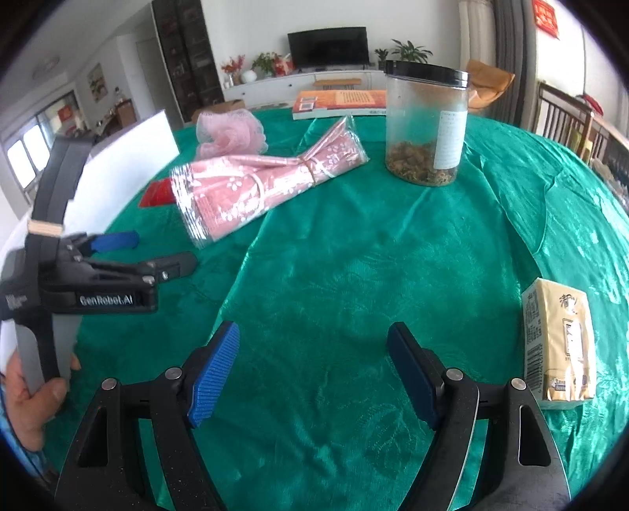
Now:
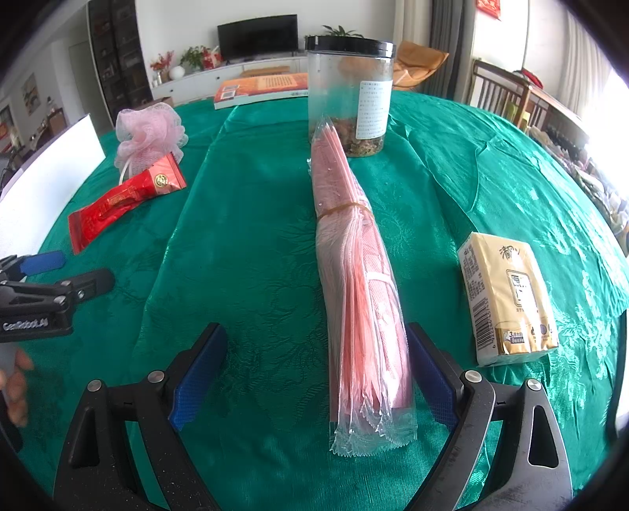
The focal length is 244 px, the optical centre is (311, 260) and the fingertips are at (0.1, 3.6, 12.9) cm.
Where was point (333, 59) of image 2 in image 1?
[412, 86]
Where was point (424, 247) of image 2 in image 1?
[492, 286]
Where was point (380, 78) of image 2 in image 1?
[457, 108]
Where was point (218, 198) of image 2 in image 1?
[300, 212]
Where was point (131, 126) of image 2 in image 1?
[213, 129]
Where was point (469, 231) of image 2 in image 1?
[535, 275]
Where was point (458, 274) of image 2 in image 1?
[519, 317]
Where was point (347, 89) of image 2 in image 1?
[426, 117]
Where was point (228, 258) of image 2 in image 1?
[311, 273]
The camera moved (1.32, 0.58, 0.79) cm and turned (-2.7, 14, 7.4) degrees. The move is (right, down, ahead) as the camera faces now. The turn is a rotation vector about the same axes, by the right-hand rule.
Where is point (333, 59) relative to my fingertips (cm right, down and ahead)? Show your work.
In image 1: (412, 86)
Lens distortion: too large to triangulate
Depth: about 15.1 cm
Right of the camera: about 1.8 cm
Down from the camera: about -16.7 cm
Offset = (right, down, depth) - fingertips = (1.8, -16.7, 15.1) - (0.1, 3.6, 12.9) = (1.7, -20.3, 2.2) cm
Would closing now pinch that exact spot? no
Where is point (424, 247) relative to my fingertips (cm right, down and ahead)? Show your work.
In image 1: (492, 286)
Lens distortion: too large to triangulate
Depth: about 15.1 cm
Right of the camera: about 7.6 cm
Down from the camera: about -0.9 cm
Offset = (right, down, depth) - fingertips = (7.6, -0.9, 15.1) - (0.1, 3.6, 12.9) = (7.5, -4.5, 2.2) cm
Would closing now pinch that exact spot? no
